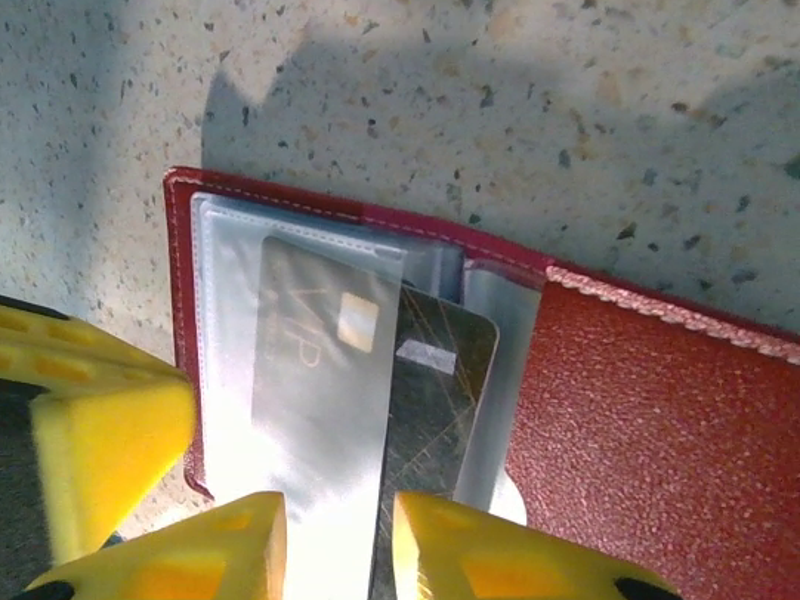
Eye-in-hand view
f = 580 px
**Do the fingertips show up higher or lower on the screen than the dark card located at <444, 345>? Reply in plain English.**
The fingertips are lower in the 2D image.

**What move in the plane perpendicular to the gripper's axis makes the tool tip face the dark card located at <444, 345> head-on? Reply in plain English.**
Approximately 1.9 cm to the right and 1.9 cm up.

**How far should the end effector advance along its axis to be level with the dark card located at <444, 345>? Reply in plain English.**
I'd say 2.3 cm.

